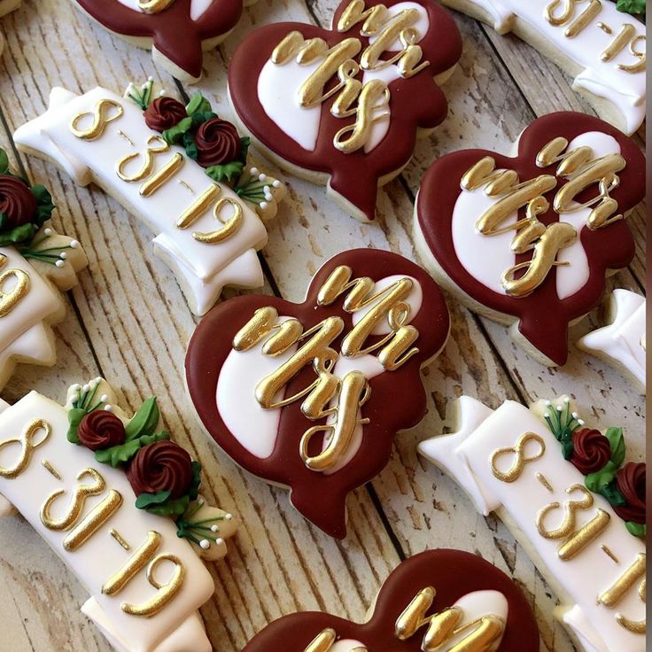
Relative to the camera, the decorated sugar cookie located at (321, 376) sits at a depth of 35.2 cm.
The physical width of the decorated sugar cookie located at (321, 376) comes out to 7.8 cm.
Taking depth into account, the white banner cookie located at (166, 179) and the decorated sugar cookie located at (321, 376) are 7.8 cm apart.
